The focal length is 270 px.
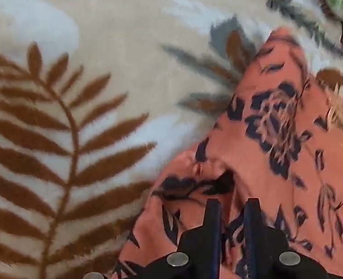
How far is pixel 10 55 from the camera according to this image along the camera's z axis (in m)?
0.152

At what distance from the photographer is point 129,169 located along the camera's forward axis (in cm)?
15.9

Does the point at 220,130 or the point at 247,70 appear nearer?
the point at 220,130

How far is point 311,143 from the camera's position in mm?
222

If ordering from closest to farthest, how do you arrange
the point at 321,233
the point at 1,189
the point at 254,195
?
1. the point at 1,189
2. the point at 254,195
3. the point at 321,233

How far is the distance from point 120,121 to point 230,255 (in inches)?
4.22

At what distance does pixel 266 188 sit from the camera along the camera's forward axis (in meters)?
0.162

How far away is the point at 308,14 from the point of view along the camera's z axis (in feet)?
1.114

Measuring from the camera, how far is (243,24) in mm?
266

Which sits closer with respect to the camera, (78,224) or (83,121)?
(78,224)

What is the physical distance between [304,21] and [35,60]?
35.4cm

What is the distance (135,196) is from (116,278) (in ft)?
0.160

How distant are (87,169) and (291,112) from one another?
0.157 m

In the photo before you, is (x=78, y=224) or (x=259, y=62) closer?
(x=78, y=224)

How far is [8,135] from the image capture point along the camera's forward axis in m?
0.135

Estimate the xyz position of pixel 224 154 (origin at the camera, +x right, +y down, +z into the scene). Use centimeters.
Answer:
(3.2, 0.9, 16.3)

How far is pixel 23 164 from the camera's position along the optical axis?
13.3 cm

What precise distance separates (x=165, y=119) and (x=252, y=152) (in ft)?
0.204

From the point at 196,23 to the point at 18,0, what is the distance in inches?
6.32

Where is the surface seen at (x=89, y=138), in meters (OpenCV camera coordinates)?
(-0.049, -0.001, 0.156)

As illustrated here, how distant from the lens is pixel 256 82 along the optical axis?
200mm

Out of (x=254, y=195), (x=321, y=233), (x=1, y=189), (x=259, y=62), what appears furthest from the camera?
(x=259, y=62)

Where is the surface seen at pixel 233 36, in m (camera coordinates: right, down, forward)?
(0.058, -0.102, 0.251)
